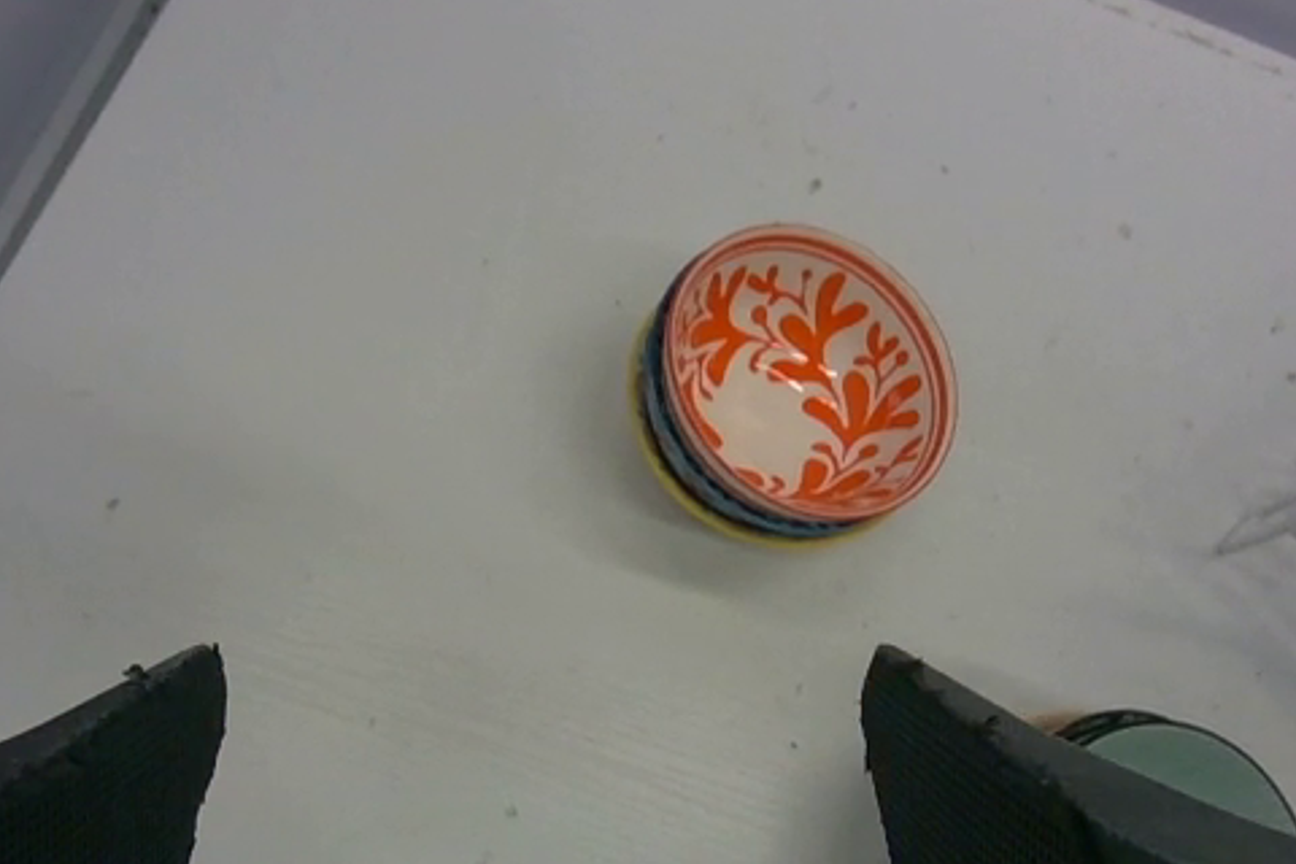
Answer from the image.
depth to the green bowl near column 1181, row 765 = 33.9 cm.
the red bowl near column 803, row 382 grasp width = 11.9 cm.
